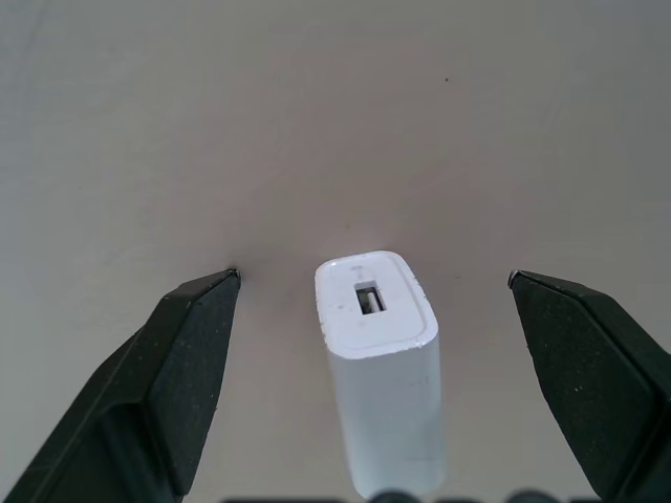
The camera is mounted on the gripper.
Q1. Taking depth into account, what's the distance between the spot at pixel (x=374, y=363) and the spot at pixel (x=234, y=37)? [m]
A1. 0.072 meters

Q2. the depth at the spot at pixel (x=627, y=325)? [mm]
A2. 70 millimeters

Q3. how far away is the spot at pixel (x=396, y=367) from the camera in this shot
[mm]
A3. 80 millimeters

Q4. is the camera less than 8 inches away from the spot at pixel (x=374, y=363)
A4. yes

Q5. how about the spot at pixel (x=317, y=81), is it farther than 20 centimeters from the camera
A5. no

